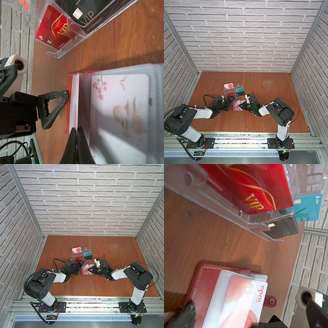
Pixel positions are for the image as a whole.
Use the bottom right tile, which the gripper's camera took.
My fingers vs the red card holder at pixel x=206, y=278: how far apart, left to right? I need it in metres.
left: 0.038 metres
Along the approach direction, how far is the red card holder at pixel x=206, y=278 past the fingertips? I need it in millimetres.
14 millimetres
